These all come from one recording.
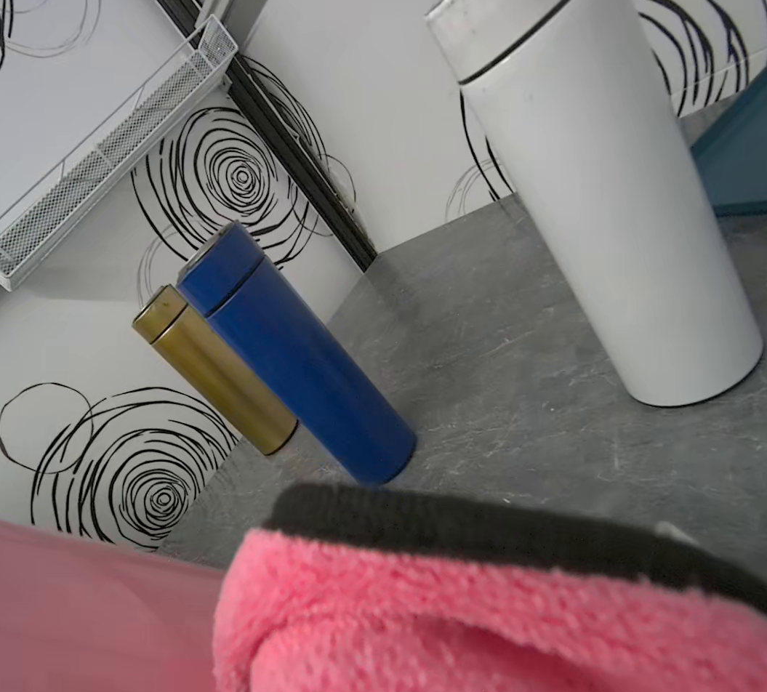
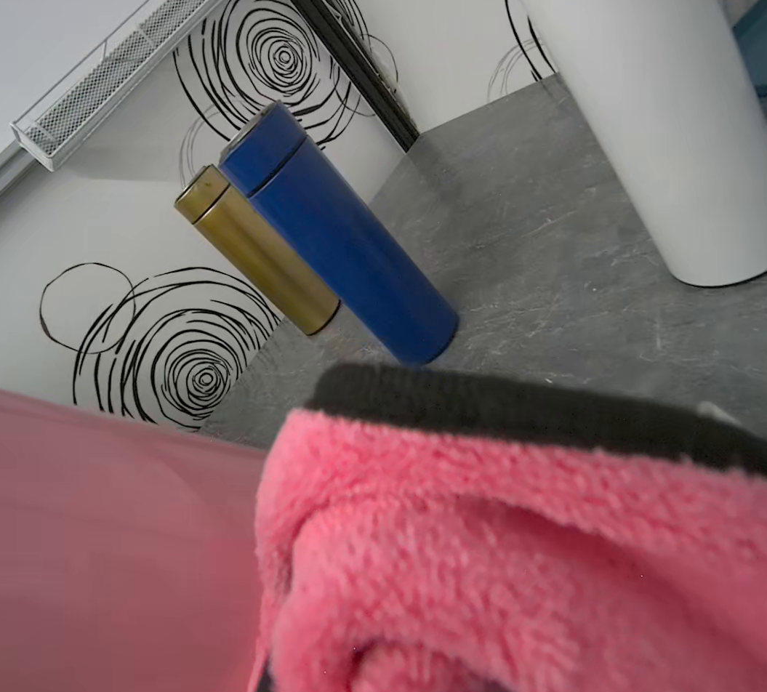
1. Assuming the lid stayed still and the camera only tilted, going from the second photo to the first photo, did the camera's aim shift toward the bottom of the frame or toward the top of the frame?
toward the top of the frame
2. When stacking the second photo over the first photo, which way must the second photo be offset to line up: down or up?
down
